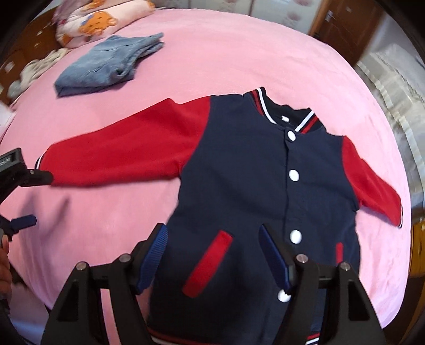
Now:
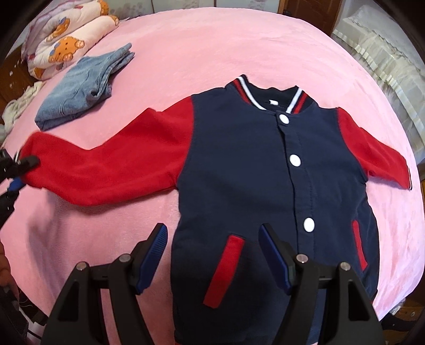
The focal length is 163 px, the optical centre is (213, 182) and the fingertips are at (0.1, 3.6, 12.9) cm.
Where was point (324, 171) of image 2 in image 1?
[319, 190]
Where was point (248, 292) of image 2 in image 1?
[227, 289]
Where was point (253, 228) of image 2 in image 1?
[242, 229]
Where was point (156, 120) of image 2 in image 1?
[173, 111]
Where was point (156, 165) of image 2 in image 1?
[165, 152]
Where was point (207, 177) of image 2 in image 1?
[210, 172]
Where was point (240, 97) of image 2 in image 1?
[255, 107]
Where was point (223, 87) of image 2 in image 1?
[241, 95]
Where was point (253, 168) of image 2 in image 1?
[253, 173]
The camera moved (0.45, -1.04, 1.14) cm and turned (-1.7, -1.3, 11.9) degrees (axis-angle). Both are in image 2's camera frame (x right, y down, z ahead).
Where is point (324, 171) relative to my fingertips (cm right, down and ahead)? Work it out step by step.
Same point in image 1: (319, 190)
Lens distortion: too large to triangulate
Depth ≈ 18.5 cm
Right of the camera ≈ 15.1 cm
Down from the camera ≈ -1.6 cm
Offset = (right, down, depth) - fingertips = (15.1, -1.6, 18.5) - (0.1, 3.6, 12.9) = (15.0, -5.2, 5.6) cm
If I closed now, would that point be between the fingertips? no
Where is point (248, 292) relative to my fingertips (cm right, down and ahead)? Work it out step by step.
Same point in image 1: (227, 289)
Lens distortion: too large to triangulate
Depth ≈ 14.1 cm
Right of the camera ≈ 3.7 cm
Down from the camera ≈ 11.7 cm
Offset = (right, down, depth) - fingertips = (3.7, 11.7, 14.1) - (0.1, 3.6, 12.9) = (3.6, 8.1, 1.2) cm
If I closed now, would that point be between the fingertips? no
